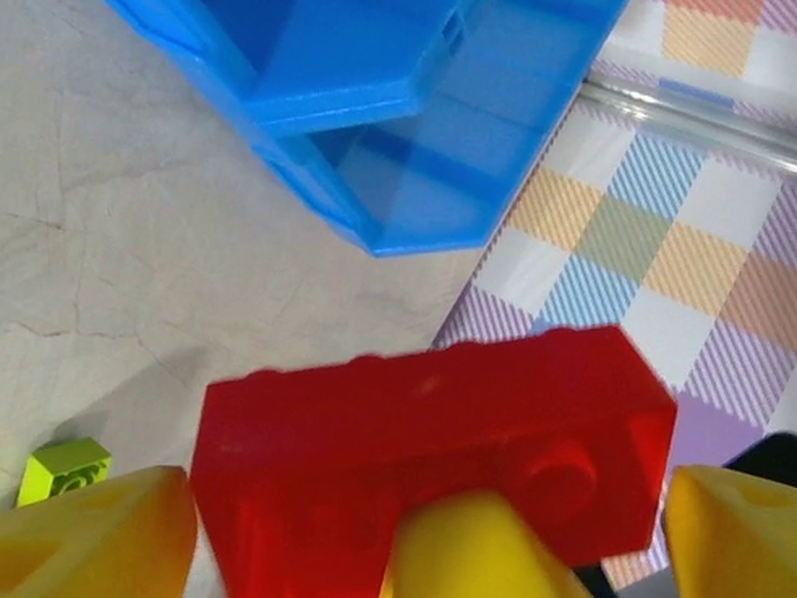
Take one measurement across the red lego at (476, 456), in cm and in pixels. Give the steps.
Real span: about 6.5 cm
Edges: (201, 512), (674, 416)
Span in the image = sqrt((674 - 201)^2 + (512 - 416)^2) = 483 px
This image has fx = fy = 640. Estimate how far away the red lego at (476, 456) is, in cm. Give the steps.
Distance from the camera = focal length * real span / span in the image = 640 * 6.5 / 483 = 8.6 cm
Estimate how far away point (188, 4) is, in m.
0.209
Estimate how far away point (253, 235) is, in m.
0.375
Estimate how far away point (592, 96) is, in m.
0.797
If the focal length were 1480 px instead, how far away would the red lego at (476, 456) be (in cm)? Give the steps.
Distance from the camera = focal length * real span / span in the image = 1480 * 6.5 / 483 = 19.9 cm
